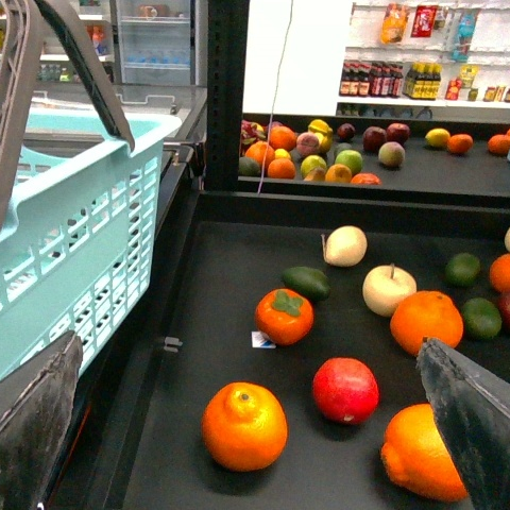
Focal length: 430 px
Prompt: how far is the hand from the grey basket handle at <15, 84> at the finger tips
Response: about 0.185 metres

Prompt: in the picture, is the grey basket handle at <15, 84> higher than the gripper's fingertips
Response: yes

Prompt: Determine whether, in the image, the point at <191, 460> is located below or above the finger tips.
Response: below

